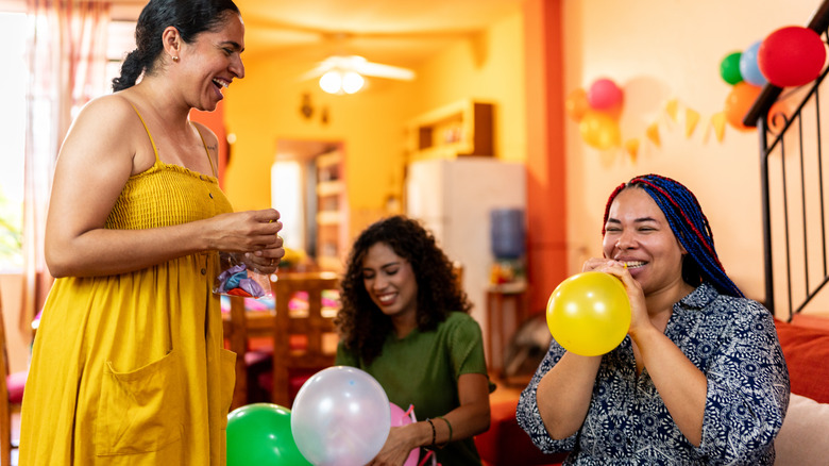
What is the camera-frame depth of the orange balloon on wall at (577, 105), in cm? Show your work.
Opposite edges: (577, 87), (577, 122)
True size parallel to the image plane ≈ 24.4 cm
Size in pixels = 122 - 87 = 35 px
Focal length ≈ 710 px
Distance from the camera = focal length · true size / size in pixels = 710 · 24.4 / 35 = 495.0 cm
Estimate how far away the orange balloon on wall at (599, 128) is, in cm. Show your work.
Opposite edges: (579, 130), (620, 130)
True size parallel to the image plane ≈ 27.7 cm
Size in pixels = 620 - 579 = 41 px
Distance from the camera = focal length · true size / size in pixels = 710 · 27.7 / 41 = 479.7 cm
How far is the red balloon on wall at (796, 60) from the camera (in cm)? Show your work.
Opposite edges: (757, 56), (826, 56)
True size parallel to the image plane ≈ 26.9 cm
Size in pixels = 826 - 757 = 69 px
Distance from the camera = focal length · true size / size in pixels = 710 · 26.9 / 69 = 276.8 cm
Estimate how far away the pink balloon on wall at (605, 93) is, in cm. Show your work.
Opposite edges: (587, 94), (622, 93)
True size parallel to the image plane ≈ 23.3 cm
Size in pixels = √((622 - 587)² + (94 - 93)²) = 35 px
Distance from the camera = focal length · true size / size in pixels = 710 · 23.3 / 35 = 472.7 cm
